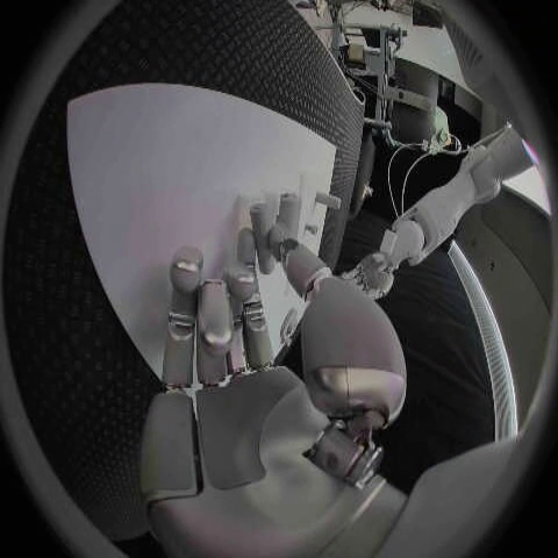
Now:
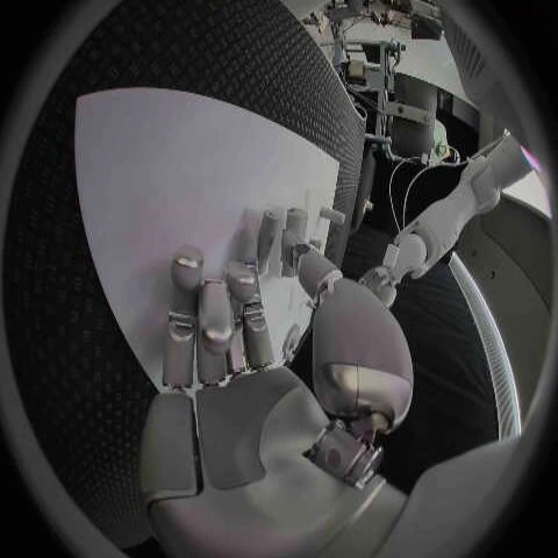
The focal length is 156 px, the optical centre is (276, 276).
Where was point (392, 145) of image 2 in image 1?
[392, 131]
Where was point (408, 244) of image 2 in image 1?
[406, 231]
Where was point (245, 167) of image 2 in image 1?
[238, 156]
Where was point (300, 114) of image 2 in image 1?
[293, 98]
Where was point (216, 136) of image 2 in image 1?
[207, 127]
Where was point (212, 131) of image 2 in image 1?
[202, 123]
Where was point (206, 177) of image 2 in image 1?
[198, 168]
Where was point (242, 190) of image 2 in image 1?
[235, 179]
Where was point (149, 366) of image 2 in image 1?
[149, 356]
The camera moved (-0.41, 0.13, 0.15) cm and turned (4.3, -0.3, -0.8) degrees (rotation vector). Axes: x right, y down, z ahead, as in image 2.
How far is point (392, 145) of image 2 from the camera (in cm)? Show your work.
In image 1: (392, 131)
Lens distortion: too large to triangulate
Depth by eye ≈ 77.8 cm
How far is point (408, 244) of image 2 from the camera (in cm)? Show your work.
In image 1: (406, 231)
Lens distortion: too large to triangulate
Depth by eye ≈ 31.2 cm
